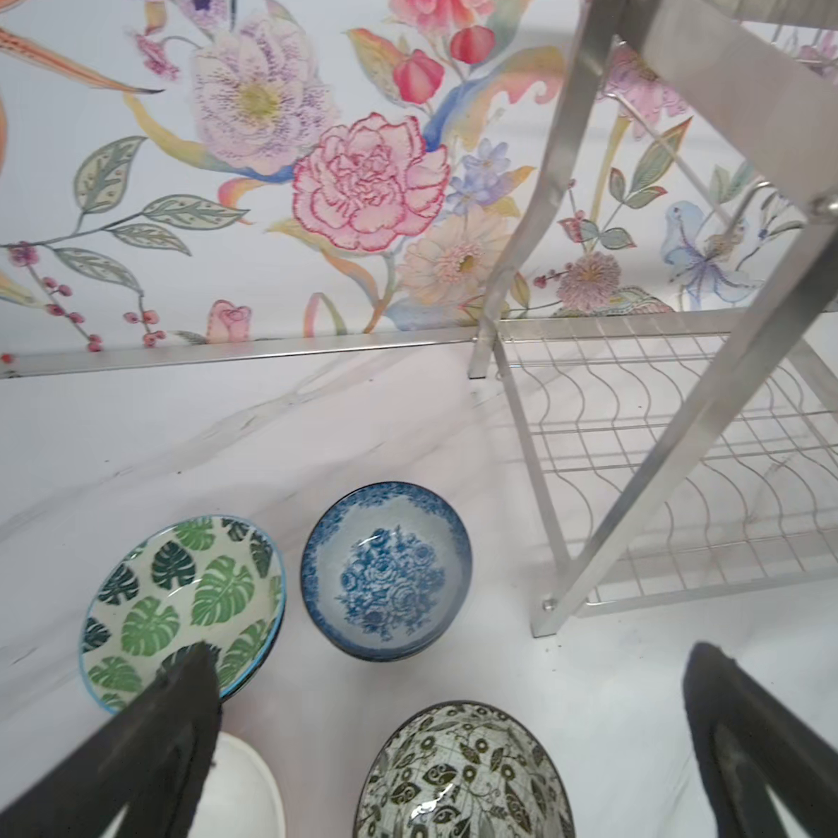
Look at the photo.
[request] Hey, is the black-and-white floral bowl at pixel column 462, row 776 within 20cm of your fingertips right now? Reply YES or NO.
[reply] NO.
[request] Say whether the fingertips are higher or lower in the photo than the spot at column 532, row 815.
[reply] Higher.
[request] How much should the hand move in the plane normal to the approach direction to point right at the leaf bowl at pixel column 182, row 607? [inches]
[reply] 7.6in left; 7.4in down.
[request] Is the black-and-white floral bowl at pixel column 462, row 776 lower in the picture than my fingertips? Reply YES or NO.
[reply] YES.
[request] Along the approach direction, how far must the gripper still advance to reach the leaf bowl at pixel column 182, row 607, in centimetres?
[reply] 18.0cm.
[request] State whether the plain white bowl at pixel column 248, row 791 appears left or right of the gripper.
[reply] Left.
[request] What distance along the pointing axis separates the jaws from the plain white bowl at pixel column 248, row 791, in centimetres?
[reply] 9.7cm.
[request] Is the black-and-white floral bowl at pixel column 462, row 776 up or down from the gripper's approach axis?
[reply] Down.
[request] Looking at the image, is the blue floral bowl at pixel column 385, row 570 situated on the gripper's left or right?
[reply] Left.
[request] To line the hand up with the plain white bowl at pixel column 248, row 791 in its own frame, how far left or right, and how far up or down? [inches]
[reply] 5.0in left; 9.5in down.
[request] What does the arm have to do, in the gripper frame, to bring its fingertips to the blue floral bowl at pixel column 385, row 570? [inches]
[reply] 2.1in left; 7.4in down; 8.4in forward.
